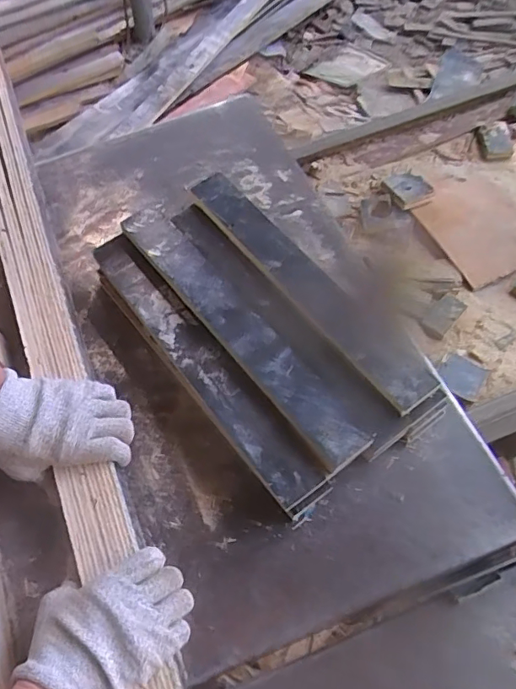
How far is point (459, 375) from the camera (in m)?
0.62
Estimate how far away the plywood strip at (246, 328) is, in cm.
54.6
